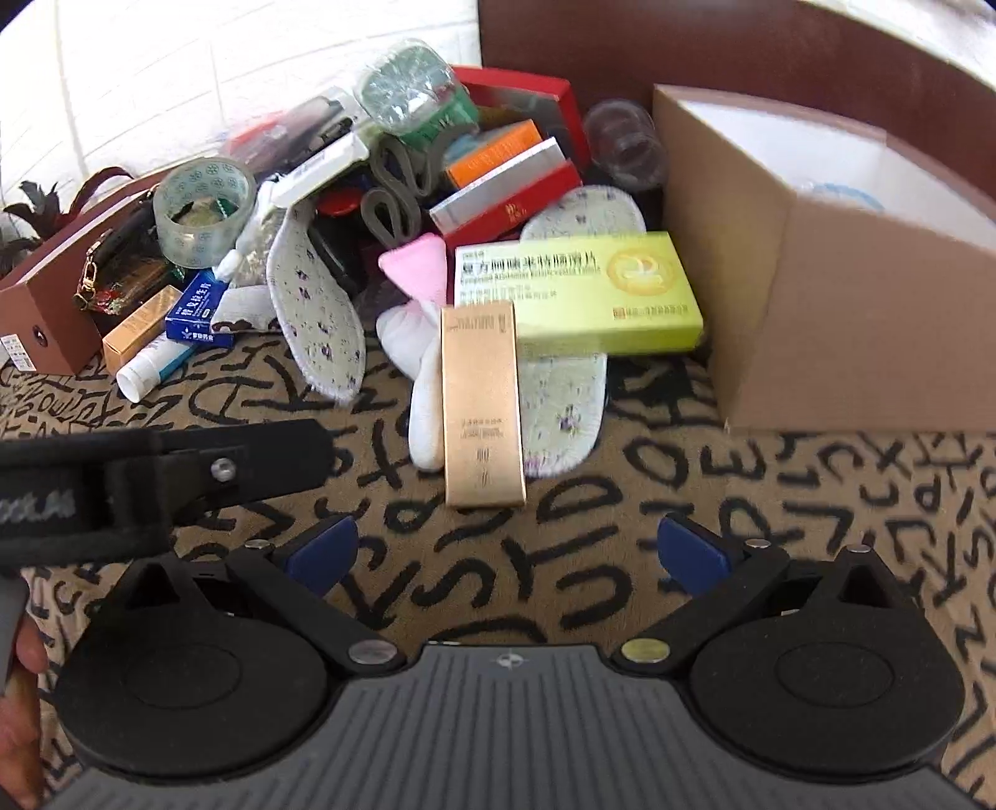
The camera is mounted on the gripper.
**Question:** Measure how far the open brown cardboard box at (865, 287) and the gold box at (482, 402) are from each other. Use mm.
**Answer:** 159 millimetres

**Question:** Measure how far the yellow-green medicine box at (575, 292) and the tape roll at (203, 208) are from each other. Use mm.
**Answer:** 341 millimetres

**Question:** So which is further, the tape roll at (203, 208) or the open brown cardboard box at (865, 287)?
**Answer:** the tape roll

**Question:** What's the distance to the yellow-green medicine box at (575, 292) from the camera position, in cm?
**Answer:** 21.6 centimetres

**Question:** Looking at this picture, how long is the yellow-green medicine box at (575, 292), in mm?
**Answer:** 117 millimetres

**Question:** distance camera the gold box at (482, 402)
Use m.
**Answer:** 0.177 metres

